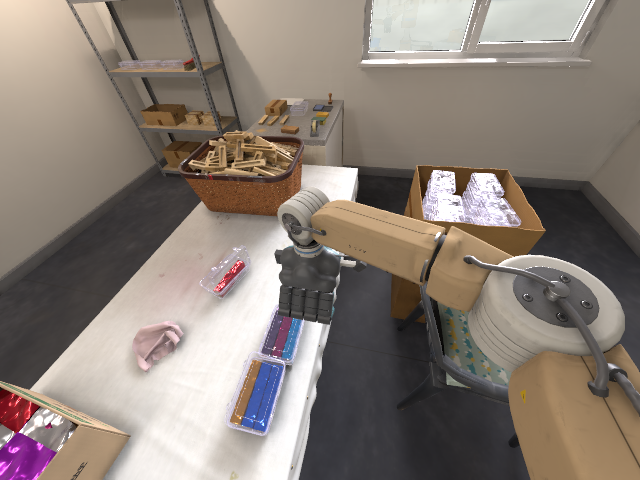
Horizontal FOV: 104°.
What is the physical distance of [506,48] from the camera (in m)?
1.940

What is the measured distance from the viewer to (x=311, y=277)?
47.4 centimetres

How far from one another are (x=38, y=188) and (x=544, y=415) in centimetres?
318.9

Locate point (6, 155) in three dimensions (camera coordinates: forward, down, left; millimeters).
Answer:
(1870, -635, 2355)

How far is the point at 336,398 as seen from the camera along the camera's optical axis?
1.333m

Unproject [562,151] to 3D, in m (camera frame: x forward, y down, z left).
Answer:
(2.295, -0.816, -2.235)

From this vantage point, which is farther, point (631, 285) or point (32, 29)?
point (32, 29)

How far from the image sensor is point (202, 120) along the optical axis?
2.651 metres

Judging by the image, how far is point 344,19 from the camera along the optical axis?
6.503 feet

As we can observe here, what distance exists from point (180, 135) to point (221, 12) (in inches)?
57.29

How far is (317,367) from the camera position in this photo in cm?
81.7

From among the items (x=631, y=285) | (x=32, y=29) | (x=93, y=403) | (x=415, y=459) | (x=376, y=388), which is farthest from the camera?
(x=32, y=29)

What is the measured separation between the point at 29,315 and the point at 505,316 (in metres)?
2.778

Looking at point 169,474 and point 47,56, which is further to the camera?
point 47,56

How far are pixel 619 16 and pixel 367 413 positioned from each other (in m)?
2.991

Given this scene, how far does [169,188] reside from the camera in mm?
2886

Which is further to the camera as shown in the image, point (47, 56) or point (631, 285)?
point (47, 56)

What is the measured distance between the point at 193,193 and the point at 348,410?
2.581 metres

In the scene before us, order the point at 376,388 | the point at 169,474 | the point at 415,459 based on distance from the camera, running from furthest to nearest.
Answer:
the point at 376,388 > the point at 415,459 > the point at 169,474

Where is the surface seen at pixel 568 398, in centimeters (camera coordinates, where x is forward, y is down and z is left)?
(18.1, 11.5, -18.1)

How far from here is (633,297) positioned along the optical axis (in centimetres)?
165.8

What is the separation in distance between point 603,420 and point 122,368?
1.041 m

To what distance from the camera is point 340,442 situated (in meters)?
1.204
